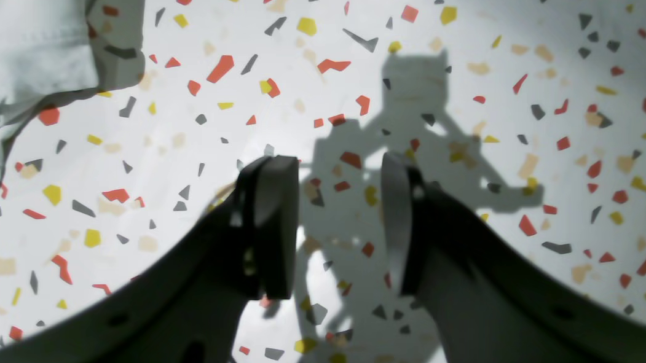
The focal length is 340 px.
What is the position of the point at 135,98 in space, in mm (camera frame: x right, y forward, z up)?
(-122, 224, 54)

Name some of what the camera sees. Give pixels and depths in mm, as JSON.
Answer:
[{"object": "shirt", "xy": [8, 58], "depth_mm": 219}]

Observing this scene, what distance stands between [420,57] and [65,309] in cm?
29.3

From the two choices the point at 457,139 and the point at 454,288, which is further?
the point at 457,139

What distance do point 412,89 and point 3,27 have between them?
26.3 centimetres

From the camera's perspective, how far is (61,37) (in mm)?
219

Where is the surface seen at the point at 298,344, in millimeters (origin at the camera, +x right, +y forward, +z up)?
(-17, 229, -111)

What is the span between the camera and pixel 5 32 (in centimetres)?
21.9

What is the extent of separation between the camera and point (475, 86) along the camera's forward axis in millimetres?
216

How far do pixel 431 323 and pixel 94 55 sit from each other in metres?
0.284

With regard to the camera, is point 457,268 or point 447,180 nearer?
point 457,268

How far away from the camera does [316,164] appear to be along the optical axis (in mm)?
225

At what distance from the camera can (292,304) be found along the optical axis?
229 mm

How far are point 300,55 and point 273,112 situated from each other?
0.134ft

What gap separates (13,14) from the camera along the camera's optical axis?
0.715 ft

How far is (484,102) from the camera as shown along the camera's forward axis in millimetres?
216

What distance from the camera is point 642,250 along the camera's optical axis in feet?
0.700

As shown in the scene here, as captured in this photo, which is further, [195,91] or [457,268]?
[195,91]
